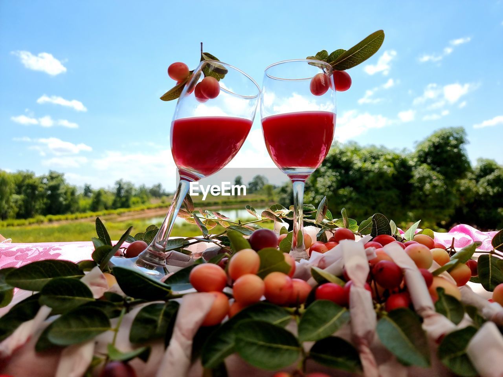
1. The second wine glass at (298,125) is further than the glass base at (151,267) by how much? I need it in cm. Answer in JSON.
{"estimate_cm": 5.3}
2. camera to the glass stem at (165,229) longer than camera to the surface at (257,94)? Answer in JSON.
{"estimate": false}
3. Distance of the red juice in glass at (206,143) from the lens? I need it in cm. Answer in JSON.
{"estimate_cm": 36.9}
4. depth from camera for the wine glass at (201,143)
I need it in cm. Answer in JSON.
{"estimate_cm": 36.8}
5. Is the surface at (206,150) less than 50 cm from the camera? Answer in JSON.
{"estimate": true}
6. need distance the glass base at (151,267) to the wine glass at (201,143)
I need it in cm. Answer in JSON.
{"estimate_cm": 11.7}
